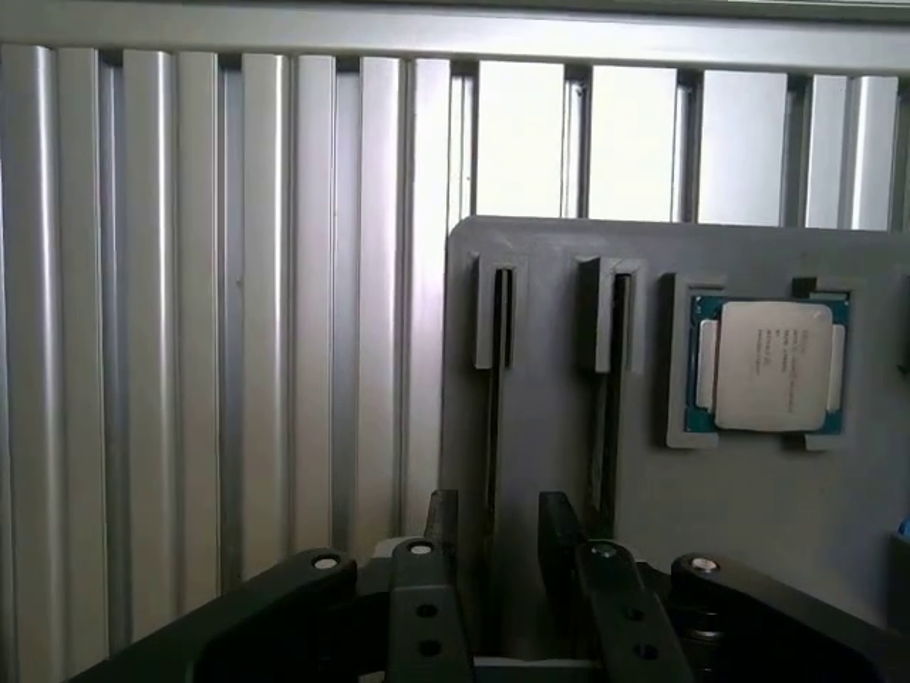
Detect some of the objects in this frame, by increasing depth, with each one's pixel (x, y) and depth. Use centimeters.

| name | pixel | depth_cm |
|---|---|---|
| silver computer processor | [774, 359] | 18.0 |
| gray plastic tray | [565, 340] | 19.2 |

